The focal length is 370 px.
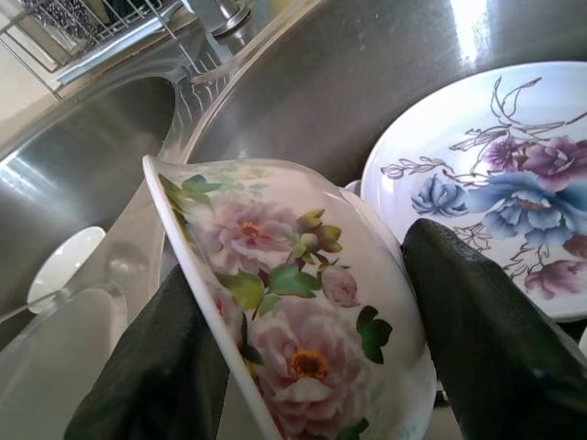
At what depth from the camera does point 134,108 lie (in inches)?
15.35

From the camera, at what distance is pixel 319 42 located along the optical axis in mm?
263

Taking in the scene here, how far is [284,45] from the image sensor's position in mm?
256

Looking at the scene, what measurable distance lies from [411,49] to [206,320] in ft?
0.90

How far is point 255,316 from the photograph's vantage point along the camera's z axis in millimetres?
68

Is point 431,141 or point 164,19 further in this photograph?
point 164,19

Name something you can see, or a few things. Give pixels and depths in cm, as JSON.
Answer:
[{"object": "flowered plate", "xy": [514, 183], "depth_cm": 23.7}, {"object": "floral bowl", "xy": [293, 348], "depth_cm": 6.8}]

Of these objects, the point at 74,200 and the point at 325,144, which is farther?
the point at 74,200

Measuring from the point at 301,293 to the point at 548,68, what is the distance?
0.28 meters

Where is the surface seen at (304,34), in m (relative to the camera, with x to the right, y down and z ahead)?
(0.008, -0.126, 0.259)

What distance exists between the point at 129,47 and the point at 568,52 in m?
0.39

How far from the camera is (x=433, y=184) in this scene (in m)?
0.26

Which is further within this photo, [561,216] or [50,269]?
[50,269]

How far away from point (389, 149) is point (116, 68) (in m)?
0.31

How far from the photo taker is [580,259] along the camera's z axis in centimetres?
19.9

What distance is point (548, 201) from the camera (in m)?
0.22

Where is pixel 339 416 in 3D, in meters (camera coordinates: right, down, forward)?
(0.009, 0.037, 0.068)

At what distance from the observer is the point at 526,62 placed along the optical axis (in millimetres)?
269
